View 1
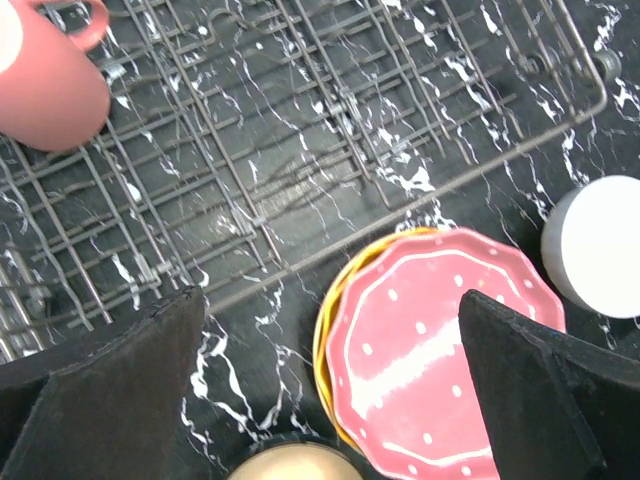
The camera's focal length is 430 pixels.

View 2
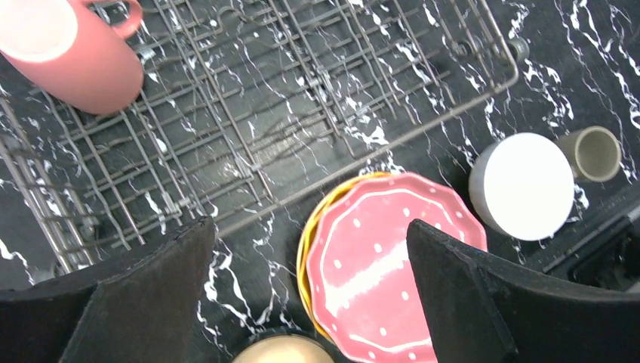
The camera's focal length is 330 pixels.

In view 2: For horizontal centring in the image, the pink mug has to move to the right.
